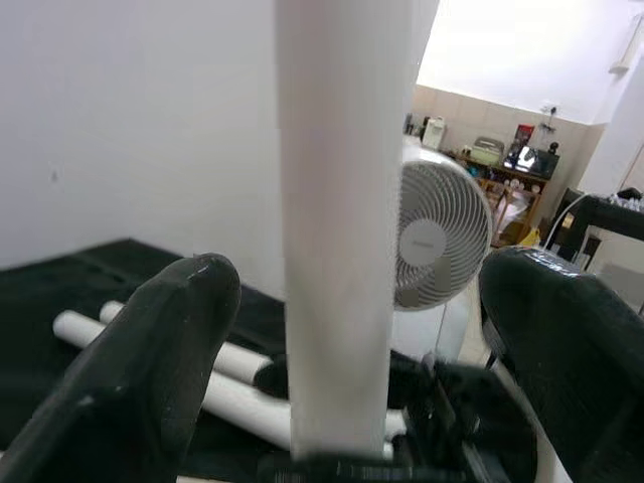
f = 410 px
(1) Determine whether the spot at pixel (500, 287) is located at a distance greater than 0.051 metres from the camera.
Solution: Yes
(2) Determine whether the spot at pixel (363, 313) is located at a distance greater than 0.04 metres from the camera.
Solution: Yes
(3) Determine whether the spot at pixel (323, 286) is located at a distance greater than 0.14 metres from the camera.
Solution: No
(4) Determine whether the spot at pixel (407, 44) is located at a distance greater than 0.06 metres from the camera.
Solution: Yes
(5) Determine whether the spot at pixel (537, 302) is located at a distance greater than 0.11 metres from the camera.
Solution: No
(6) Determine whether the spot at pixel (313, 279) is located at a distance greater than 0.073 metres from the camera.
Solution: Yes
